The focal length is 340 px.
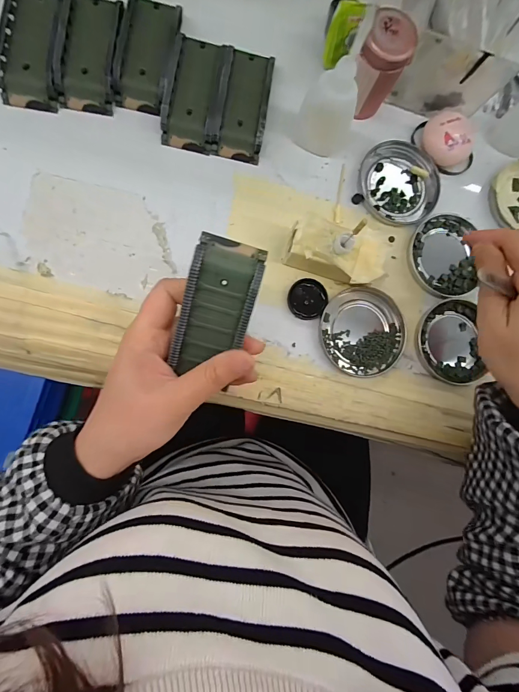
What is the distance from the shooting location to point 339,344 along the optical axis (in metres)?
0.308

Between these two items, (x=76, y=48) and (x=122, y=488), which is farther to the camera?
(x=76, y=48)

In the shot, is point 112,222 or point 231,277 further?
point 112,222

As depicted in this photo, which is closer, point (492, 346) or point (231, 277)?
point (231, 277)

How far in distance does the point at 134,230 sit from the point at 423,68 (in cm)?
28.9

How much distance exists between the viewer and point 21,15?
0.279 meters

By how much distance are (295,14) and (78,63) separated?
0.679 feet

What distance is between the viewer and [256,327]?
29.7cm

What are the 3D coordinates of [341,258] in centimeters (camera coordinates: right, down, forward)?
(6.7, -7.2, 27.9)

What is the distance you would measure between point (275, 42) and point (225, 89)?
0.263 feet

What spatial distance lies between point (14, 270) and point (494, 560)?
45.1 cm

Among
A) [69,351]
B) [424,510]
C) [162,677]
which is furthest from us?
[424,510]

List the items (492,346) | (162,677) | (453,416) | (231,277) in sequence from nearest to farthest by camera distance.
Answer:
(162,677) → (231,277) → (492,346) → (453,416)

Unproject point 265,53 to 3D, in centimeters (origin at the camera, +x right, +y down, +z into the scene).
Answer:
(0.6, -26.8, 31.1)

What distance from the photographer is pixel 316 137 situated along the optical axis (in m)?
0.303

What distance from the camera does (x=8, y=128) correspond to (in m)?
0.282

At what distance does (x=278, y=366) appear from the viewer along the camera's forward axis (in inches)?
11.72

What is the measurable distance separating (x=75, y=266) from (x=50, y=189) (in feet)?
0.224

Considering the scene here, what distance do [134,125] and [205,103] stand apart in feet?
0.213

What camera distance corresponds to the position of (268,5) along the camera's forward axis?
0.324 metres

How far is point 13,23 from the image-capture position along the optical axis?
0.909 feet

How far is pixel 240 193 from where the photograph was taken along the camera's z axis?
0.302 meters

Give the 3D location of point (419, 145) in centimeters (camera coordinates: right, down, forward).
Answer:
(15.7, -19.6, 33.2)
